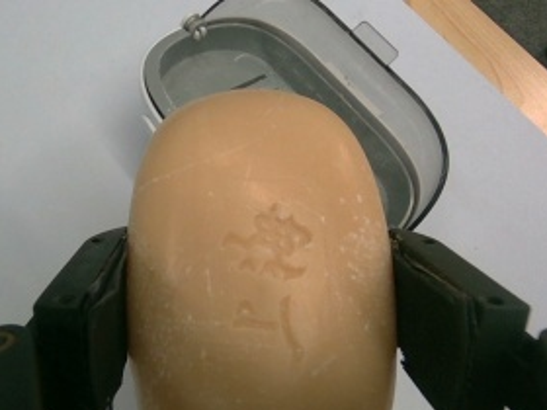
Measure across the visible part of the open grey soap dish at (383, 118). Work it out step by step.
Actual size ≈ 11.8 cm
Edges: (168, 35), (445, 151)
Size in the image = √((445 − 168)² + (151 − 35)²) = 300 px
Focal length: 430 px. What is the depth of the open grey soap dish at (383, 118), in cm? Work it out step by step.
Distance from the camera = focal length × actual size ÷ size in the image = 430 × 11.8 ÷ 300 = 16.9 cm
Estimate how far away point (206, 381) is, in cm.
6.9
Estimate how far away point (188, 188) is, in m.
0.075
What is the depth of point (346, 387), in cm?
7.0
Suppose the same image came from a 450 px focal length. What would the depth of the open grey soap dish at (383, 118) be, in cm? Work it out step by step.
Distance from the camera = focal length × actual size ÷ size in the image = 450 × 11.8 ÷ 300 = 17.7 cm
